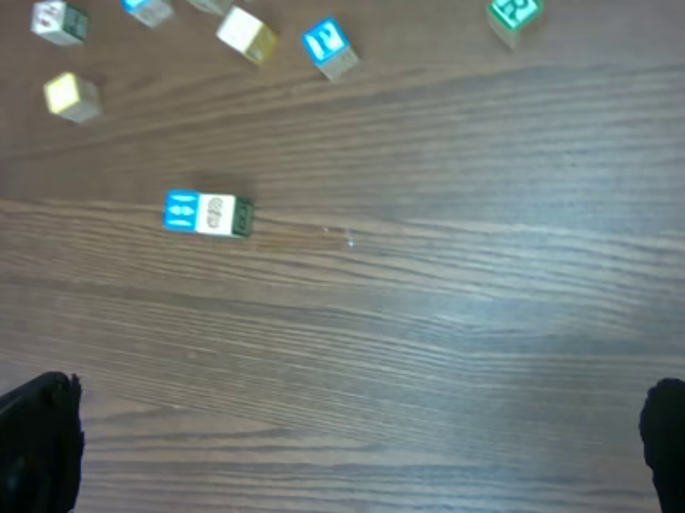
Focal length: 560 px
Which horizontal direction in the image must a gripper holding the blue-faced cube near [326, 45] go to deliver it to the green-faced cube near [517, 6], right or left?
right
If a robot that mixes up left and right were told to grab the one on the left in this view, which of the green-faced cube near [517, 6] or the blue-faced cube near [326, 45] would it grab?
the green-faced cube
